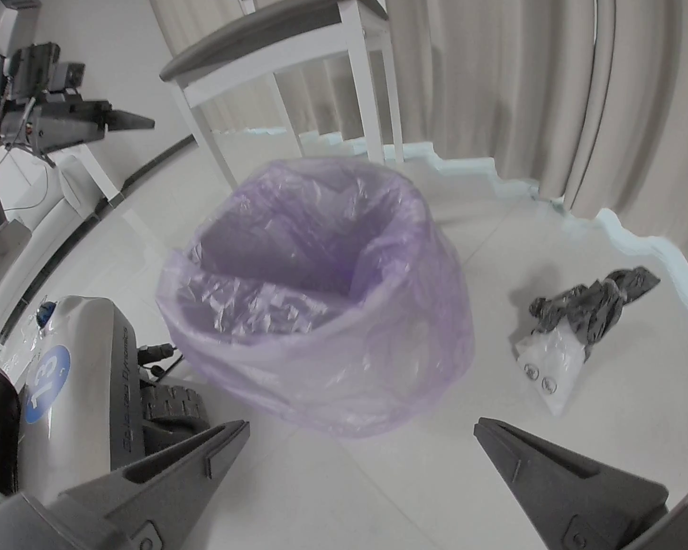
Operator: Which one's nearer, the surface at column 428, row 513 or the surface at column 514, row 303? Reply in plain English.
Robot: Comparing how far the surface at column 428, row 513 and the surface at column 514, row 303 are from the camera, the nearer is the surface at column 428, row 513.
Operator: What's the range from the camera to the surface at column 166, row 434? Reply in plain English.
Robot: The depth of the surface at column 166, row 434 is 233 mm.
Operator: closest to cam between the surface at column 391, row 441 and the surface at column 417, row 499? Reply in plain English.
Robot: Between the surface at column 391, row 441 and the surface at column 417, row 499, the one closer to the camera is the surface at column 417, row 499.
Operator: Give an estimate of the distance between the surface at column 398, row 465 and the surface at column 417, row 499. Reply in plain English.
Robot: The distance from the surface at column 398, row 465 to the surface at column 417, row 499 is 49 mm.
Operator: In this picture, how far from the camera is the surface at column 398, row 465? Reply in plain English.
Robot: As far as I can tell, the surface at column 398, row 465 is 246 mm from the camera.
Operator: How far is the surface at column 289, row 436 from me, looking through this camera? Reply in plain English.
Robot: Seen from the camera, the surface at column 289, row 436 lies at a depth of 302 mm.
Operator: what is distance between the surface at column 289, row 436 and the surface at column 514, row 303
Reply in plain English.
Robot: As the crow flies, the surface at column 289, row 436 to the surface at column 514, row 303 is 413 mm.
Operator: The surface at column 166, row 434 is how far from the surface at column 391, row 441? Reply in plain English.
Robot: distance from the surface at column 391, row 441 to the surface at column 166, row 434 is roughly 294 mm
